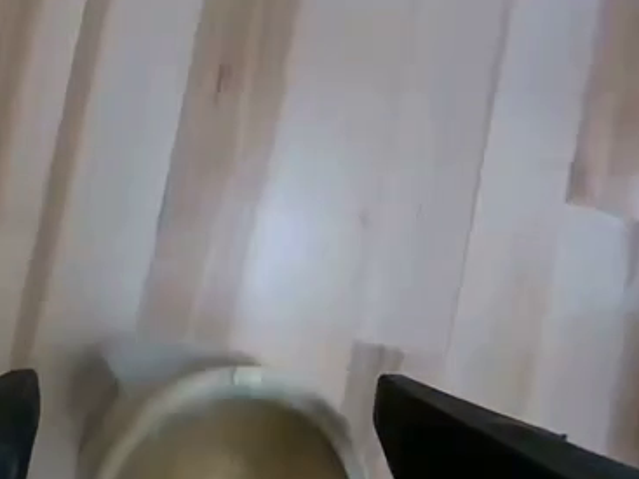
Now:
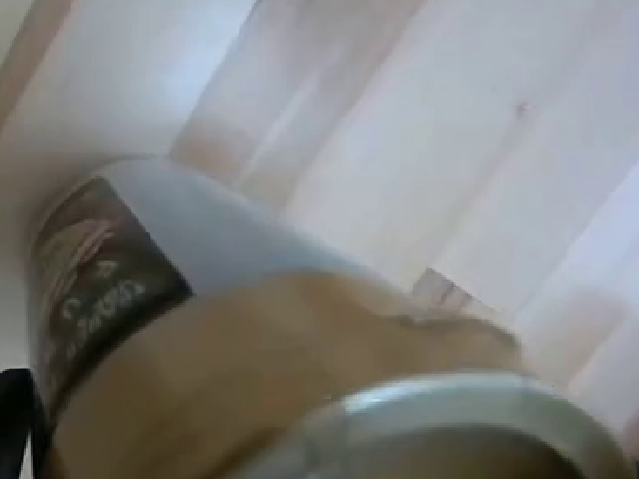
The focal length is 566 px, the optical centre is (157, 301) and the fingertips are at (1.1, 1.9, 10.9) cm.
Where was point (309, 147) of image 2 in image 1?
[229, 288]
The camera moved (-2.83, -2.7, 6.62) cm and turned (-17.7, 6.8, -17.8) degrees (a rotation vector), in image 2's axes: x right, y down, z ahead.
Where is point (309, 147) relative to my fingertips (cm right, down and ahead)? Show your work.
Match in image 1: (229, 288)
Lens distortion: small
With the camera's turn undone = (229, 288) rotated by (17.7, -6.8, 17.8) degrees = (192, 123)
Shift in x = 192 - 309 = -117 px
Pixels from centre = 192 - 157 = 35 px
Depth = (focal length * move right - pixels from centre * move ahead) / shift = (566 * (-2.83) - 35 * 6.62) / (-117) = (-1601.78 - 231.7) / (-117) = -1833.48 / (-117) = 15.7 cm
Right of the camera = (x - centre x) * depth / focal length = (309 - 157) * 15.7 / 566 = 4.2 cm
Down from the camera = (y - centre y) * depth / focal length = (147 - 301) * 15.7 / 566 = -4.3 cm
Offset = (right, down, depth) - fingertips = (4.2, -4.3, 15.7) - (1.1, 1.9, 10.9) = (3.1, -6.2, 4.8) cm
Is that point where the fingertips would close? no
